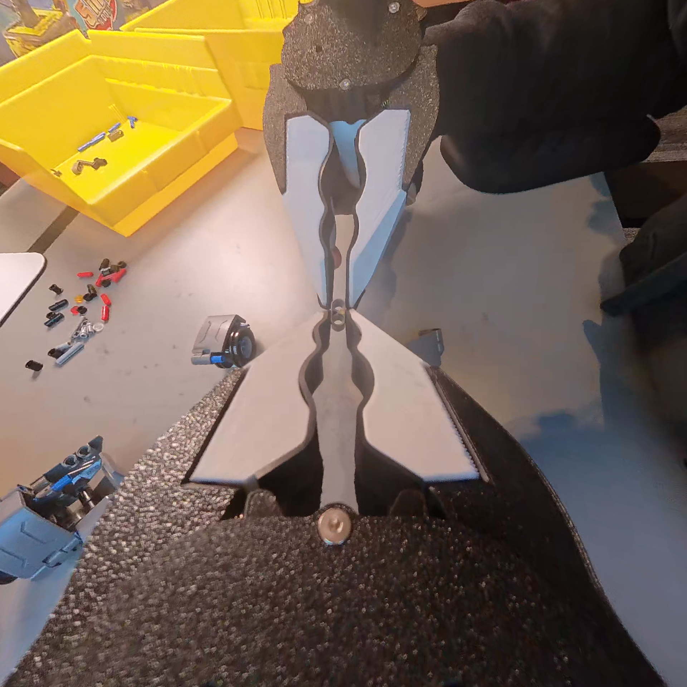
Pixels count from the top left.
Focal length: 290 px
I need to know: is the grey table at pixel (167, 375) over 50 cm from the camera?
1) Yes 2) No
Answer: 2
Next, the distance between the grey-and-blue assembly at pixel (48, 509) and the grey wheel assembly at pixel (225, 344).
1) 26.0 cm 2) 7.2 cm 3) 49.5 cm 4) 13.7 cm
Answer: 4
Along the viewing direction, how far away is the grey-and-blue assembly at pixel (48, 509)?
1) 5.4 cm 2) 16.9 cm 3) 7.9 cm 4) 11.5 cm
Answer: 2
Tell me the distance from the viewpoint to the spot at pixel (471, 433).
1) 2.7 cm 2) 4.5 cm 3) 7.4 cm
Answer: 3
